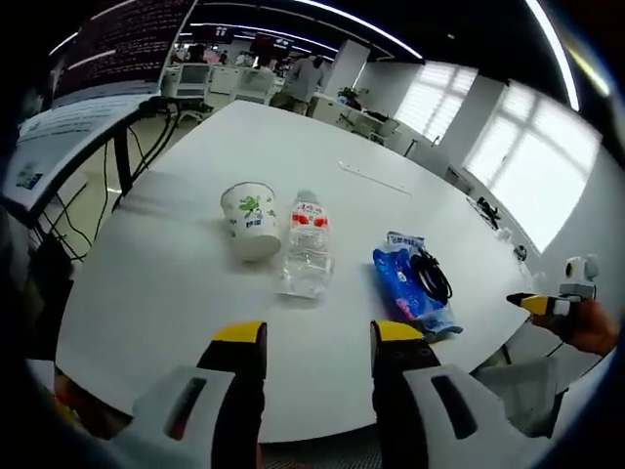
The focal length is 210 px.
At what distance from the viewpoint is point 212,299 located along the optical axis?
0.620 ft

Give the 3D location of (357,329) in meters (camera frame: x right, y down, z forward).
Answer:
(0.047, 0.119, 0.229)

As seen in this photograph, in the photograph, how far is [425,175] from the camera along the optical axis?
3.550ft

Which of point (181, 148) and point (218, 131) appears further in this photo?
point (218, 131)

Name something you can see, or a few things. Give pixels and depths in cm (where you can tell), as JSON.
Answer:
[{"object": "big white tabletop", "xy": [176, 264], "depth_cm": 19.6}, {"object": "coiled black cable", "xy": [432, 276]}, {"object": "blue packet", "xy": [410, 285], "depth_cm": 28.9}, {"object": "paper cup", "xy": [250, 220], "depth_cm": 21.1}, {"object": "clear water bottle", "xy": [307, 246]}]

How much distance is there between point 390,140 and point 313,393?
3758 mm

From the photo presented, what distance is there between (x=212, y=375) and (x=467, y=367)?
38.3 cm

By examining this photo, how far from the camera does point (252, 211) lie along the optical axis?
21.7 cm

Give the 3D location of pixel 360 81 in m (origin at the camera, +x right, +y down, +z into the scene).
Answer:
(1.386, -5.002, 5.401)

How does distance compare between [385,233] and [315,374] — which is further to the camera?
[385,233]

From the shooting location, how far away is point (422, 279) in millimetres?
301

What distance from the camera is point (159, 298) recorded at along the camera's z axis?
15.9cm

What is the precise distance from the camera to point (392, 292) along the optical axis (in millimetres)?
255

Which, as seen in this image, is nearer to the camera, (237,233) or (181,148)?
(237,233)

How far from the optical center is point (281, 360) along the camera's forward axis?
173 mm

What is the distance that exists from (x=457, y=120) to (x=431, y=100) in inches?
40.08

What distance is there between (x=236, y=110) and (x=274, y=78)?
207.2 cm

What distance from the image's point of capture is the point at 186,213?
9.91 inches
